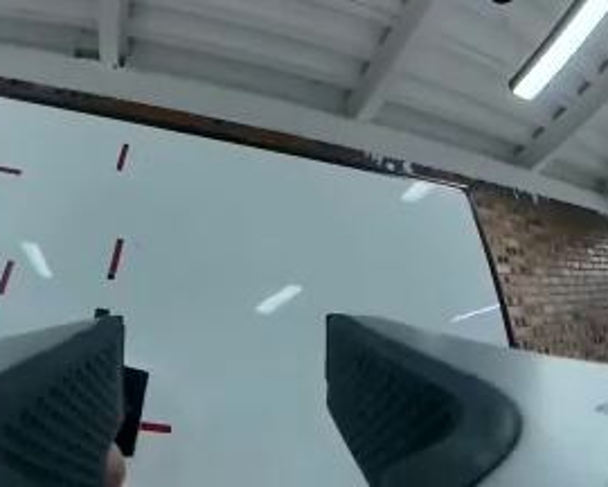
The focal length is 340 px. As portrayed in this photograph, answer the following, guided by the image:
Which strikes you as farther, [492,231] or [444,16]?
[492,231]

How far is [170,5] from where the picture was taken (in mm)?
1396

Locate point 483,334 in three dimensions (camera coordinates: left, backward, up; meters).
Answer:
(-0.368, -0.706, -0.195)

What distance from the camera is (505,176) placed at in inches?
100.12

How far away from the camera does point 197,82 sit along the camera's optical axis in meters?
1.78

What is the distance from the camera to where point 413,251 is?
2.366 ft

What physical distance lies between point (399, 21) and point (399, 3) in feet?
0.33

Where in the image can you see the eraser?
(129, 404)

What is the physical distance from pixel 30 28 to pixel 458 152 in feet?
9.96

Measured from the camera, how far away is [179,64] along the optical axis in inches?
69.51

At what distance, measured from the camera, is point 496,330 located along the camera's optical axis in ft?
2.39

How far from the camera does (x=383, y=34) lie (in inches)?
68.33

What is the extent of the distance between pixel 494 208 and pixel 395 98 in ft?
3.24

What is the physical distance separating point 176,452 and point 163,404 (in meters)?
0.06

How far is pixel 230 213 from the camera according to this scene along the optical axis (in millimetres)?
584

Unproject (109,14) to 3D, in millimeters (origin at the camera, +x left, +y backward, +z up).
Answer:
(929, -1226, 1103)

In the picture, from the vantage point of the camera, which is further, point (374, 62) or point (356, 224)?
point (374, 62)
